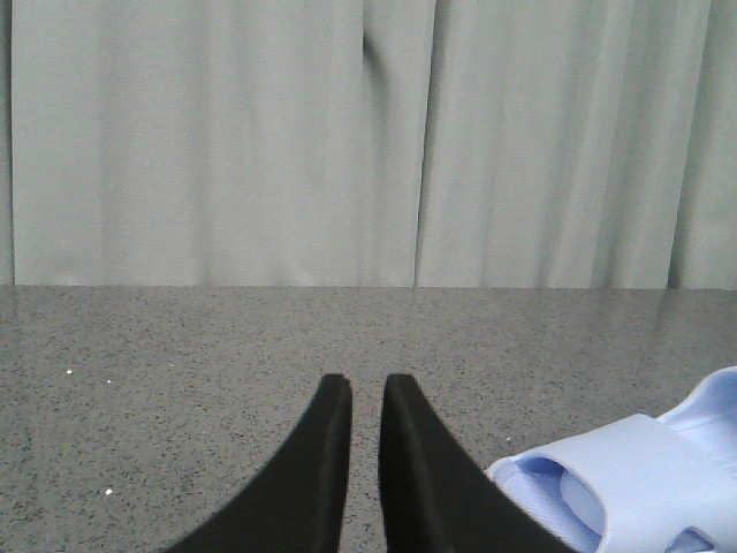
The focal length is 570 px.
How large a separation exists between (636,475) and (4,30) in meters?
0.633

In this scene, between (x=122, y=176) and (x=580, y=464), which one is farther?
(x=122, y=176)

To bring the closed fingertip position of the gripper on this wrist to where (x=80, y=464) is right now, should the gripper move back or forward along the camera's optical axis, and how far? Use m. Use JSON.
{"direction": "forward", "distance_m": 0.222}

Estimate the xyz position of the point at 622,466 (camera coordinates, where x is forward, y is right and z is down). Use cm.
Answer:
(29.8, 13.2, 11.0)

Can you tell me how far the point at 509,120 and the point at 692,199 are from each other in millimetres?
322

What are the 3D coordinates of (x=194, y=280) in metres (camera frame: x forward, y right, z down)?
(0.653, -0.201, 0.031)

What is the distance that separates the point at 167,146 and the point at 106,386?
27.7cm

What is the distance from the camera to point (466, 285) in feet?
2.434

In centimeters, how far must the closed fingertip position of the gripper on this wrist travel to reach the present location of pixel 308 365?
37.6

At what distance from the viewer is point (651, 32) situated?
74.0 cm

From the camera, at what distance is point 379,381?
470 mm

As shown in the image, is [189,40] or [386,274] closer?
[189,40]

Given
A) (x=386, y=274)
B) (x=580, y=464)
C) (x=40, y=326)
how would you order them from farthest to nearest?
(x=386, y=274) → (x=40, y=326) → (x=580, y=464)

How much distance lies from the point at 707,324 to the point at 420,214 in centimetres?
36.9

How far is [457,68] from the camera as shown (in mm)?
654

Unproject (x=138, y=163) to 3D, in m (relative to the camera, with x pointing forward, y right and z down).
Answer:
(0.597, -0.241, -0.095)

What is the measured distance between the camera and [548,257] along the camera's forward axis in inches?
30.59

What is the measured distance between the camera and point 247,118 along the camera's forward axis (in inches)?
25.25

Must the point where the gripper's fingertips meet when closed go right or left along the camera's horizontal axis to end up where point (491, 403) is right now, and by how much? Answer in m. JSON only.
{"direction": "right", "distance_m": 0.098}

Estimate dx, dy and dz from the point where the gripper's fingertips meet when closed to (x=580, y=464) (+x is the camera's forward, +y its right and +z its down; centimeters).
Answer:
(18.9, 11.3, 7.9)

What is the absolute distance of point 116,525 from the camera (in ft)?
0.972

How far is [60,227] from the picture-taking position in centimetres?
59.3

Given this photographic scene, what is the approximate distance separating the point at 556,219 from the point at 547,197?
0.106ft

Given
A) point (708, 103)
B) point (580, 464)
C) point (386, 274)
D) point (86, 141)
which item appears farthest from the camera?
point (708, 103)

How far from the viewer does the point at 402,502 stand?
0.084m

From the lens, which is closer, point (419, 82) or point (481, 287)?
point (419, 82)

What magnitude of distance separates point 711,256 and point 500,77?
0.439 meters
